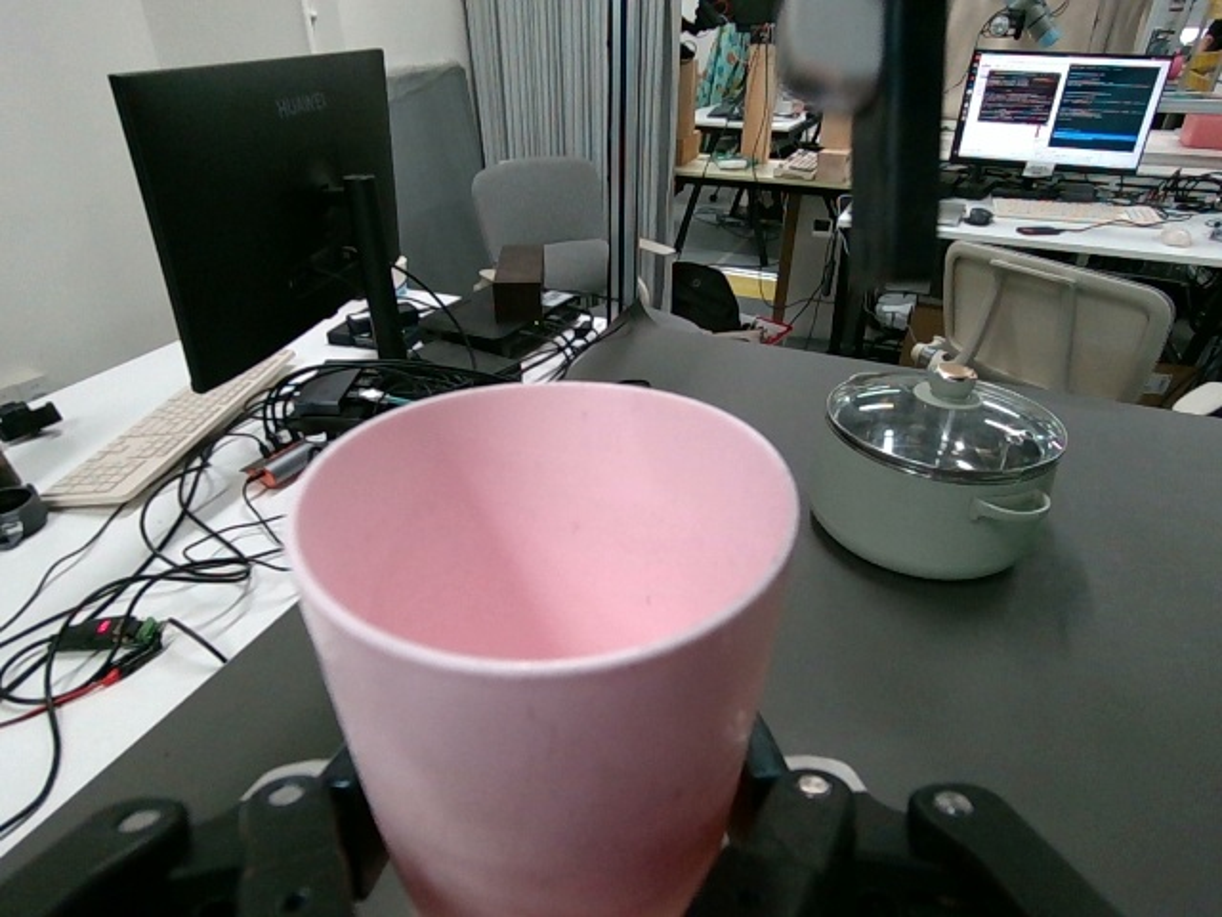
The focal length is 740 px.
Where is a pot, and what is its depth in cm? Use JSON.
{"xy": [936, 467], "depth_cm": 68.5}
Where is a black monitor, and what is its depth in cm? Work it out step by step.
Position in the image: (260, 157)
Edge pixels: (246, 63), (275, 350)
Apparent size = √((275 - 246)² + (350 - 63)²) = 288 px
Actual size ≈ 32.1 cm
Depth = focal length × actual size / apparent size = 740 × 32.1 / 288 = 82.5 cm
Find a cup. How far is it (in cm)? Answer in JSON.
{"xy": [541, 568], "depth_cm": 14.7}
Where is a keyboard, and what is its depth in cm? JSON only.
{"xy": [134, 459], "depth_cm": 94.4}
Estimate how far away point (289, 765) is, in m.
0.578
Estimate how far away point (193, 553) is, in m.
0.811
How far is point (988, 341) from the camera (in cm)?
149.4
